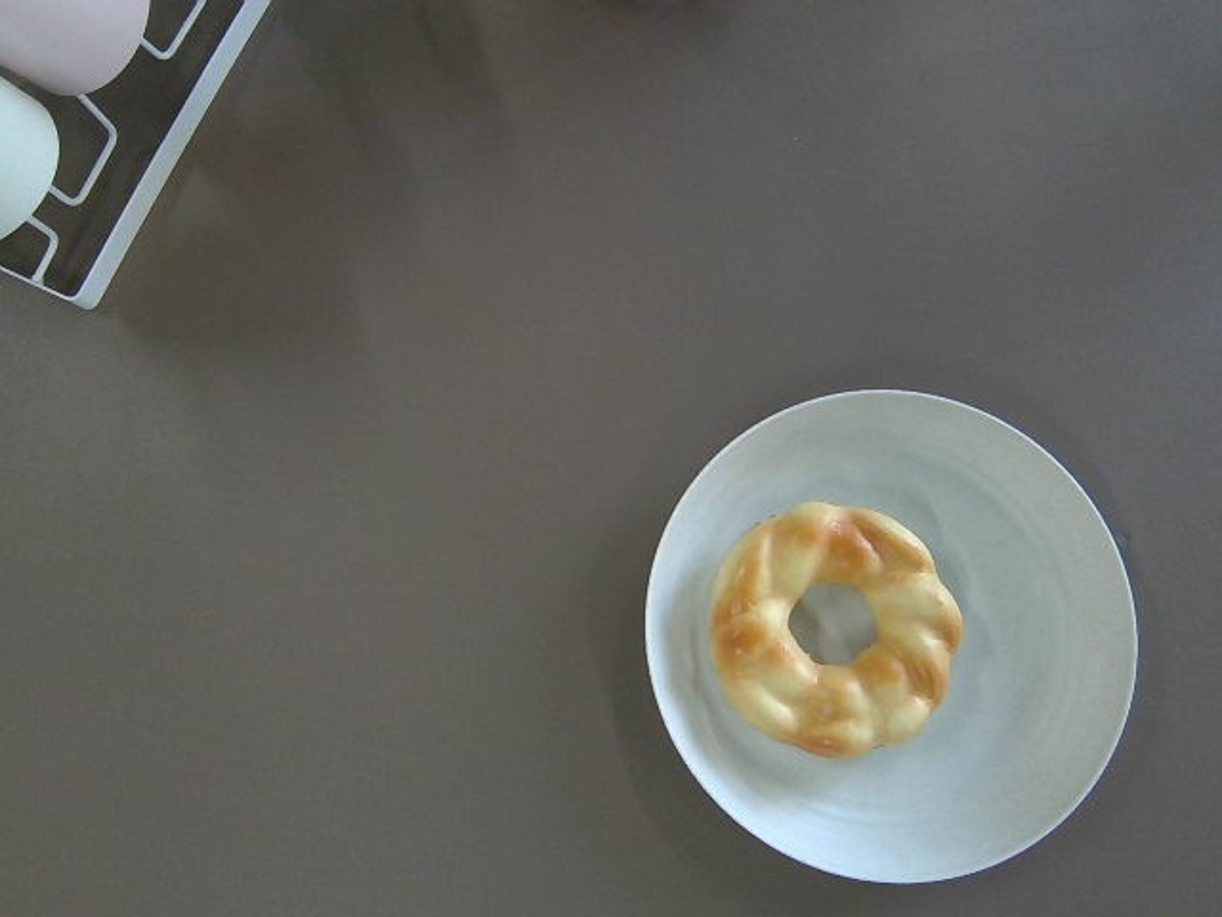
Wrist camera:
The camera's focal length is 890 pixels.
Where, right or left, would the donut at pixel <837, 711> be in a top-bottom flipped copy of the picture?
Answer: Right
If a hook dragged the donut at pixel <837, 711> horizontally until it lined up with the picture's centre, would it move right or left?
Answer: Left
